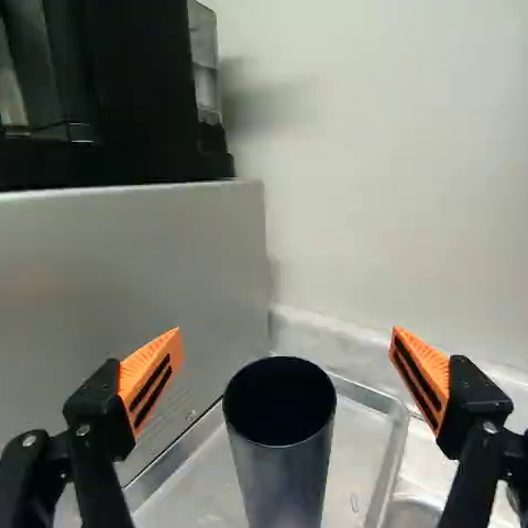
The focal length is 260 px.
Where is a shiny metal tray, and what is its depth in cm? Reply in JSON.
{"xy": [189, 488], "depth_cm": 29.4}
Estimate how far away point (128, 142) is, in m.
0.236
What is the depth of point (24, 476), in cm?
8.8
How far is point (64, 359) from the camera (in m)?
0.201
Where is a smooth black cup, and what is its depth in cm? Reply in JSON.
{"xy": [279, 400], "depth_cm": 24.9}
